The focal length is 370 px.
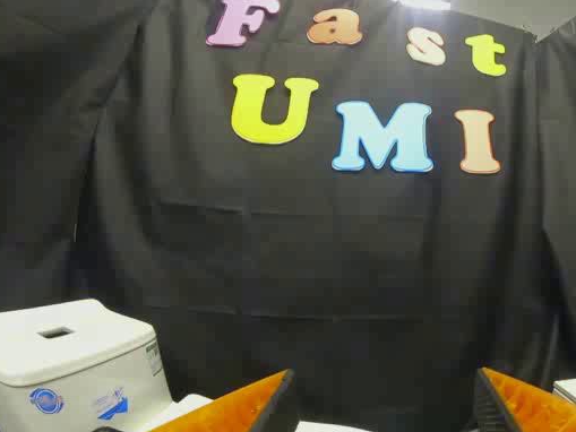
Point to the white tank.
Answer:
[53,364]

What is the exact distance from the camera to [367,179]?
1.239 metres

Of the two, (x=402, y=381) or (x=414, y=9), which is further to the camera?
(x=414, y=9)

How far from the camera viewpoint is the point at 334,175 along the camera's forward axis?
1245 mm

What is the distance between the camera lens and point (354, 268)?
1189 millimetres

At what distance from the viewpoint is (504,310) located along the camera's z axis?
112.9cm

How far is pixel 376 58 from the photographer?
132.4 centimetres

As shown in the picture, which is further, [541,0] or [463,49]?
[541,0]

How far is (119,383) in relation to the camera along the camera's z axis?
1.542 feet

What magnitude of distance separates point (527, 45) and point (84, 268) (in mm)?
2077

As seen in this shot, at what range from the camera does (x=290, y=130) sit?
1.278 metres

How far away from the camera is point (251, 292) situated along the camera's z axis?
3.880ft

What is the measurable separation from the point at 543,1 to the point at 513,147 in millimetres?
1957

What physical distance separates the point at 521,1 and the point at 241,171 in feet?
8.532

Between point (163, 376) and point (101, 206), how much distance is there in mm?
770

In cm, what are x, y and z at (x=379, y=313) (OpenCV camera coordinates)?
(29.1, 37.5, 116.4)

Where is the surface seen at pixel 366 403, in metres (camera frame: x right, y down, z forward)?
(0.225, 0.748, 1.121)
